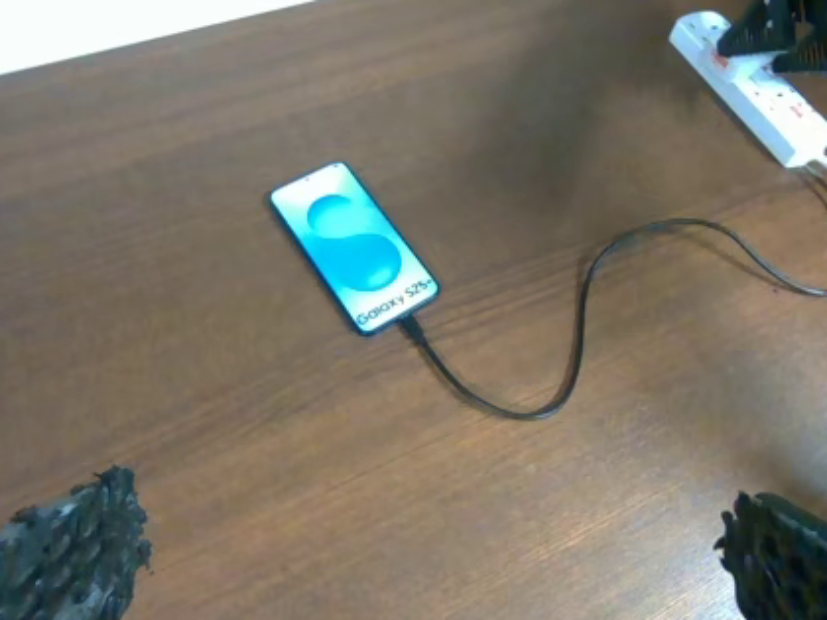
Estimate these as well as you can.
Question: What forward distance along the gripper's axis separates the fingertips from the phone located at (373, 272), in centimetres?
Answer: Around 40.2cm forward.

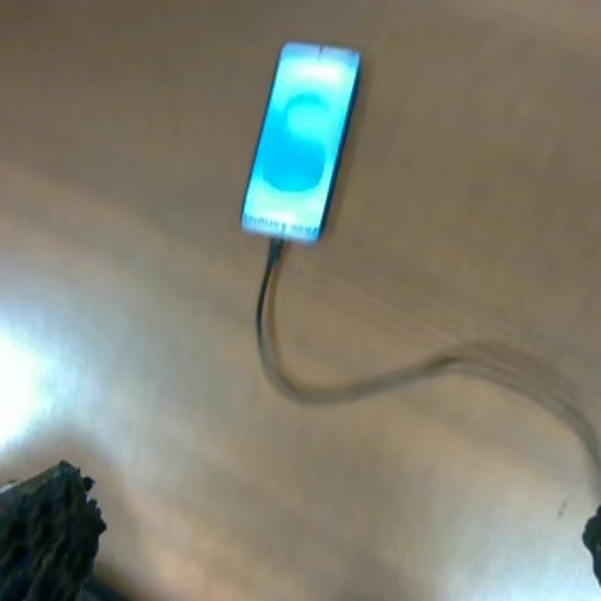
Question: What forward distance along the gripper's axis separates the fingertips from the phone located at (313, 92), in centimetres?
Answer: Around 44.2cm forward.

